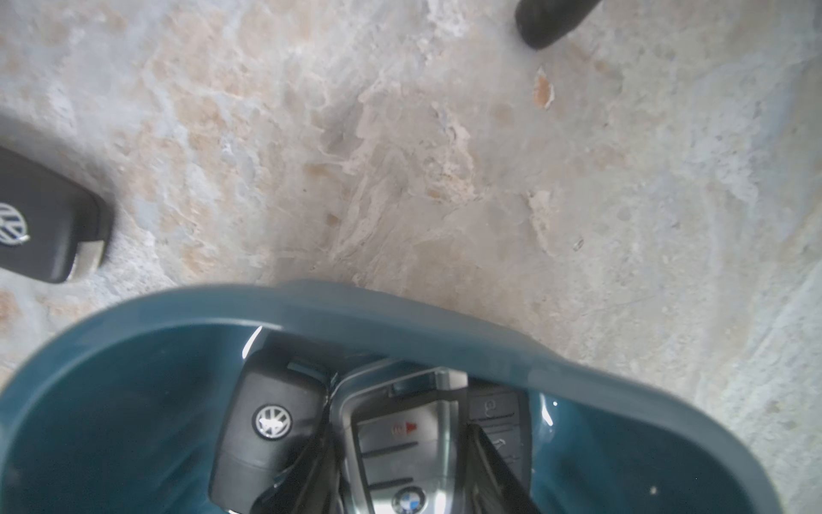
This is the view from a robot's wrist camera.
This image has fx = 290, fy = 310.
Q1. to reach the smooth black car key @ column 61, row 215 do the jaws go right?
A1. No.

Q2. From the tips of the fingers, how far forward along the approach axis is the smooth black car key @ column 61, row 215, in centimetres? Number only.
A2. 3.0

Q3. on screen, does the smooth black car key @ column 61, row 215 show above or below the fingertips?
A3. Above.

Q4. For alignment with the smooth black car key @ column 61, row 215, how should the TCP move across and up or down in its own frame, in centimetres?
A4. left by 11.3, up by 6.1

